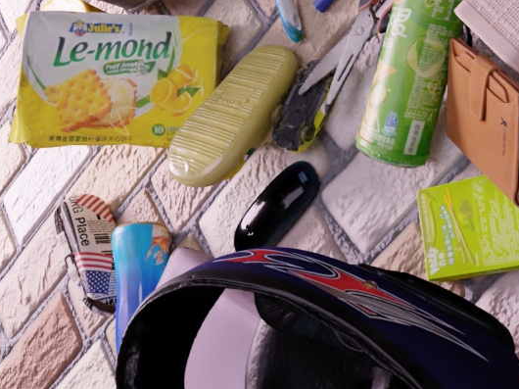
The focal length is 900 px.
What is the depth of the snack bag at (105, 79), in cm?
103.2
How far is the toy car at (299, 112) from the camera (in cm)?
95.2
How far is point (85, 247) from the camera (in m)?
1.067
